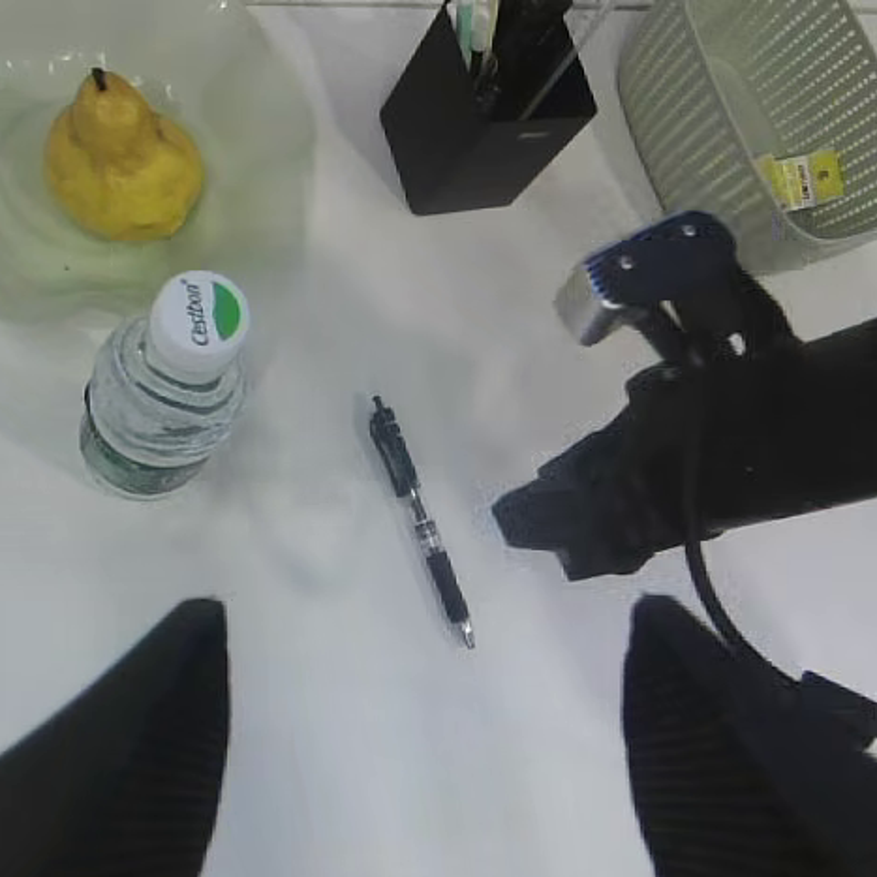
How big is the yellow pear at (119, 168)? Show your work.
Real span ≈ 6.6 cm
Edge pixels: (78, 220), (162, 116)
Span in the image = √((162 - 78)² + (220 - 116)²) = 134 px
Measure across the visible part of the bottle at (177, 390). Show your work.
Real span ≈ 5.8 cm
Edge pixels: (109, 336), (228, 432)
Span in the image = √((228 - 109)² + (432 - 336)²) = 153 px
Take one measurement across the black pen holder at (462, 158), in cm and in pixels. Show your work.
Real span ≈ 9.9 cm
Edge pixels: (400, 80), (546, 166)
Span in the image = √((546 - 400)² + (166 - 80)²) = 169 px
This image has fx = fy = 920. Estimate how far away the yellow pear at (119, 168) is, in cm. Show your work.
Depth = focal length × real span / span in the image = 920 × 6.6 / 134 = 45.3 cm
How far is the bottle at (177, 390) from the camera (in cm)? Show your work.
Depth = focal length × real span / span in the image = 920 × 5.8 / 153 = 34.9 cm
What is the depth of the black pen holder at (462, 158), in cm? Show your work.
Depth = focal length × real span / span in the image = 920 × 9.9 / 169 = 53.9 cm
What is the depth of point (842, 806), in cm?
7.4
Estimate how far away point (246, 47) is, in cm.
49.9
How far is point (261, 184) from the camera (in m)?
0.494
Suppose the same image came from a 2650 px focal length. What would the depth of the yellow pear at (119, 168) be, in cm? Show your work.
Depth = focal length × real span / span in the image = 2650 × 6.6 / 134 = 130.5 cm
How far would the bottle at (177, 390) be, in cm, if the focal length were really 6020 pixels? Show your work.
Depth = focal length × real span / span in the image = 6020 × 5.8 / 153 = 228.2 cm
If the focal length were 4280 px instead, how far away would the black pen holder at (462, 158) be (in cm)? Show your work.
Depth = focal length × real span / span in the image = 4280 × 9.9 / 169 = 250.7 cm
